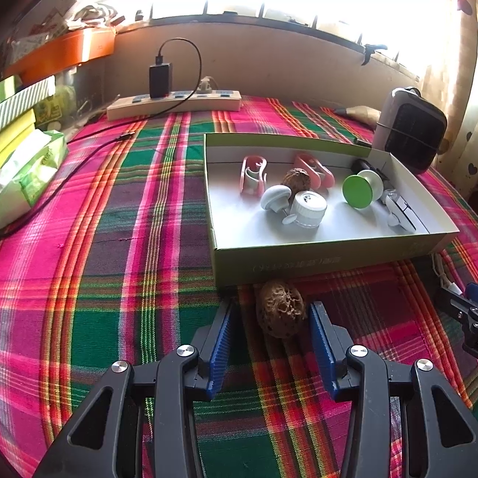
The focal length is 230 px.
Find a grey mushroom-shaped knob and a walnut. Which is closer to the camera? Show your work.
Grey mushroom-shaped knob: pixel (275, 197), depth ≈ 16.5 cm
Walnut: pixel (280, 313), depth ≈ 11.0 cm
Compare the depths: 11.0 < 16.5
Closer to the camera: walnut
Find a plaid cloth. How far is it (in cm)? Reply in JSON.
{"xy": [87, 294], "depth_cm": 11.1}
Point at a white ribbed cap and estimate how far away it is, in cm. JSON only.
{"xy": [307, 208], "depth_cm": 16.6}
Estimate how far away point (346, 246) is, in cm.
13.1
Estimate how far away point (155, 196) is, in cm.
17.8
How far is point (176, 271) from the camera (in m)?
0.14
